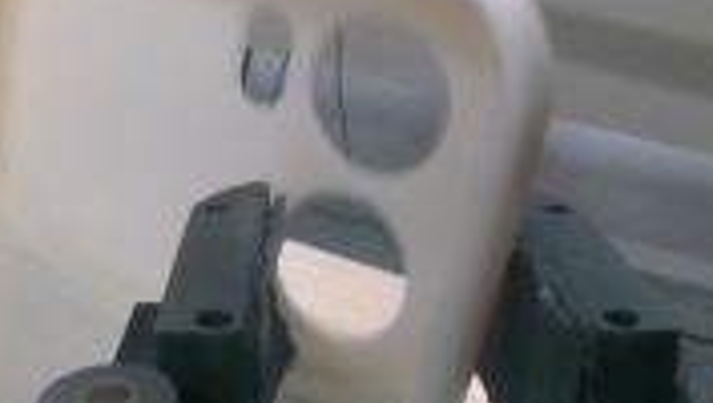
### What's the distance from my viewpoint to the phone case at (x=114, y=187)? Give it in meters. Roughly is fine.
0.11

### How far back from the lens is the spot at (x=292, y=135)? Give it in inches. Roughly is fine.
4

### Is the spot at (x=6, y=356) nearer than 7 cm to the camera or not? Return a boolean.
false

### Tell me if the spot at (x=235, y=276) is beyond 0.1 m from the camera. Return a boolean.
false

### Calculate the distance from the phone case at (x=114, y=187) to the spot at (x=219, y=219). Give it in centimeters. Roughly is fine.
2

